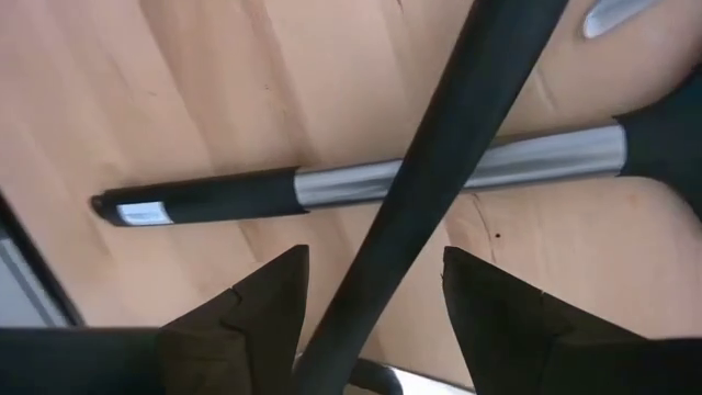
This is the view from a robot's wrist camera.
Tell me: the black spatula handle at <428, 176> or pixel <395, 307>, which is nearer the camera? Pretty sure it's the black spatula handle at <428, 176>.
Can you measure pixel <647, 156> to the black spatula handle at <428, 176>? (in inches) Around 3 inches, point to point.
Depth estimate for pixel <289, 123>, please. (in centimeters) Maybe 14 centimeters.
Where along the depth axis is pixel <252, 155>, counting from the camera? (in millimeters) Around 152 millimeters.
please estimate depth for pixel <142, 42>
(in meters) 0.15 meters from the camera.
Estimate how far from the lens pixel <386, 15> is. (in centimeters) Roughly 12 centimeters from the viewpoint.
